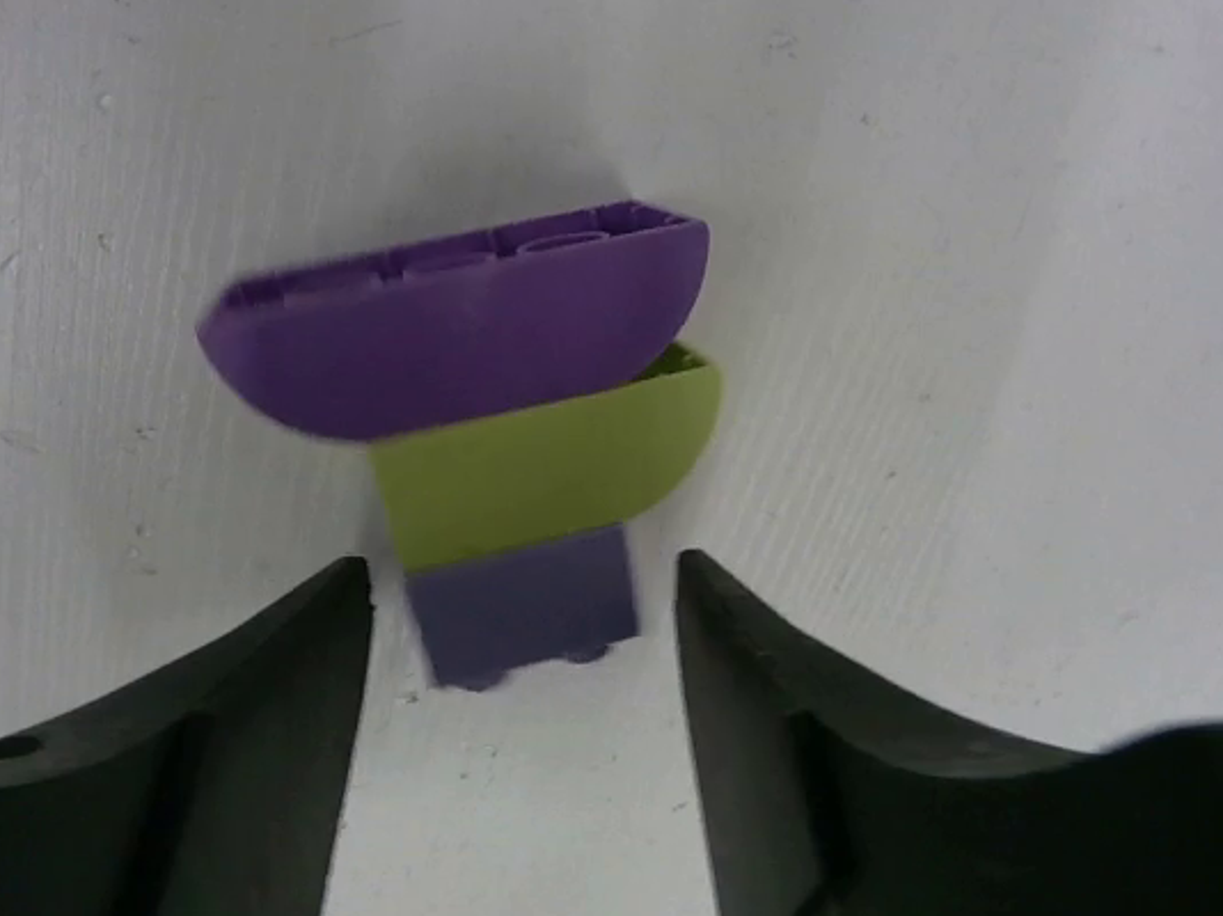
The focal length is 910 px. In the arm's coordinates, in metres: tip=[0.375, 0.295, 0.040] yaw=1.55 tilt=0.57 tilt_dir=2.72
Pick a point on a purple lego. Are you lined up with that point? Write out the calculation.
Purple lego: at (557, 601)
Going straight down, the gripper lands at: (522, 576)
Error right in the picture ≈ 0.002 m
Error up in the picture ≈ 0.005 m, after correcting for the viewing angle (in raw pixels, the point is below the landing spot)
Picture right, in the arm's axes = (cos(yaw), sin(yaw)) = (cos(1.55), sin(1.55)) = (0.021, 1.000)
Picture up, in the arm's axes = (-sin(yaw), cos(yaw)) = (-1.000, 0.021)
Move = error right × picture right + error up × picture up = 0.002 × (0.021, 1.000) + 0.005 × (-1.000, 0.021) = (-0.005, 0.002) m
New position = tip + move = (0.375, 0.295) + (-0.005, 0.002) = (0.370, 0.297) m
Length of the move = √((-0.005)² + 0.002²) = 0.005 m
Lined up (within 0.02 m)? 0.005 < 0.02, so yes
